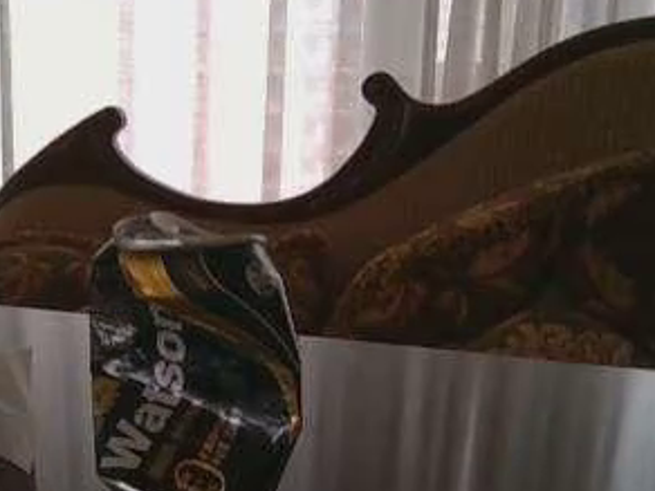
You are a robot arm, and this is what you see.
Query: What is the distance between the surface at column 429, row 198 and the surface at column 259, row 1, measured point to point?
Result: ~3ft
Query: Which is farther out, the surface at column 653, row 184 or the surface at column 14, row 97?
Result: The surface at column 14, row 97
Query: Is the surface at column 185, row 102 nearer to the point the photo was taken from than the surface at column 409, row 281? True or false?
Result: False
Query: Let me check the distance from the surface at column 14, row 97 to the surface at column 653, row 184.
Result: ~6ft
